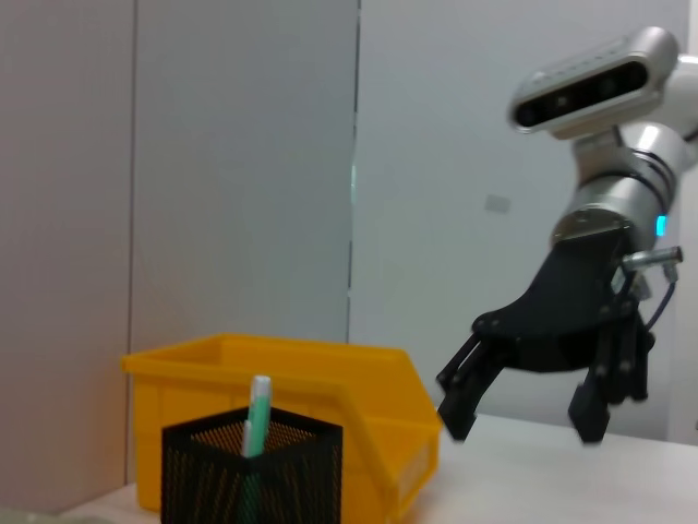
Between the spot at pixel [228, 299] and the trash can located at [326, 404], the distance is 26.1 centimetres.
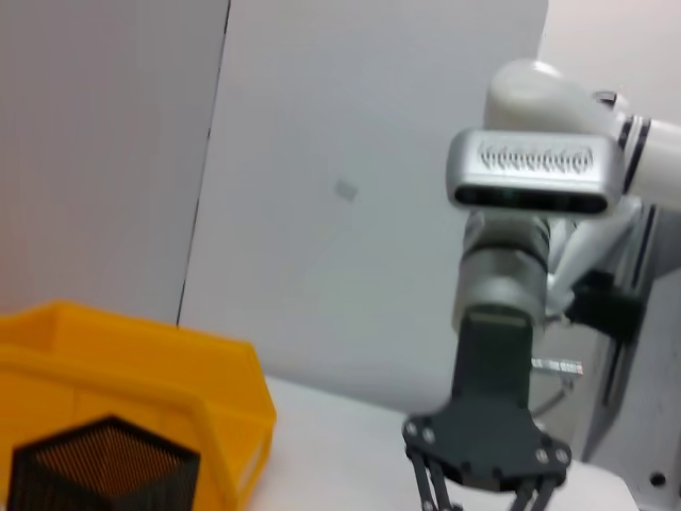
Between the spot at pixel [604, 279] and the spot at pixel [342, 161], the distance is 131.5 centimetres.
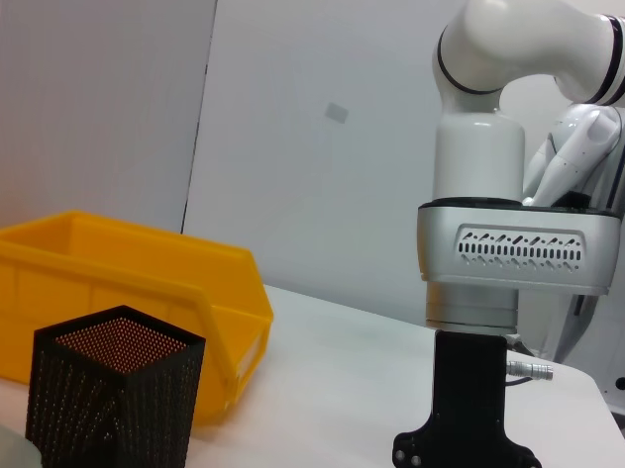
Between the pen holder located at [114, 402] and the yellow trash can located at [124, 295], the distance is 13.9 centimetres.
